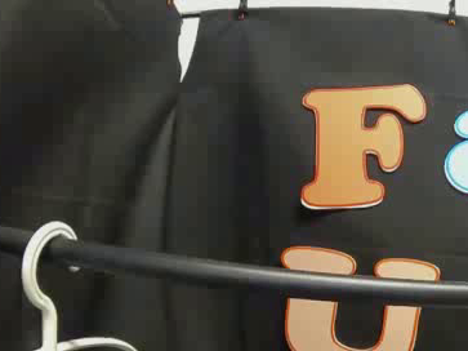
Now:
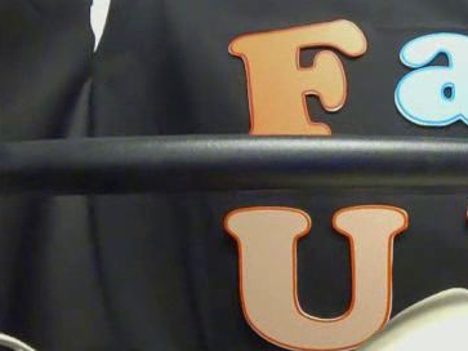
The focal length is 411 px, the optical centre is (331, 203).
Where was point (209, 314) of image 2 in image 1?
[253, 333]
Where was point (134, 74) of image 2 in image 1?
[215, 110]
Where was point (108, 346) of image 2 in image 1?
[162, 348]
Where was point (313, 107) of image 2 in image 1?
[372, 166]
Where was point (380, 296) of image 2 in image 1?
[405, 338]
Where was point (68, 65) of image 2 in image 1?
[157, 94]
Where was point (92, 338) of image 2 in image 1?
[149, 341]
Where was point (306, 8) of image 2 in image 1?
[375, 68]
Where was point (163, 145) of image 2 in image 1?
[279, 284]
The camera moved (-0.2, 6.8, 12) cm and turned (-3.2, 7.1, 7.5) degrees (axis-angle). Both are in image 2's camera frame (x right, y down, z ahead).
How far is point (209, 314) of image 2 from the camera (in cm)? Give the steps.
In image 1: (253, 333)
Lens distortion: too large to triangulate
Depth ≈ 83.9 cm
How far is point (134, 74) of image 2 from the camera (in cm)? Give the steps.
In image 1: (215, 110)
Lens distortion: too large to triangulate
Depth ≈ 88.8 cm
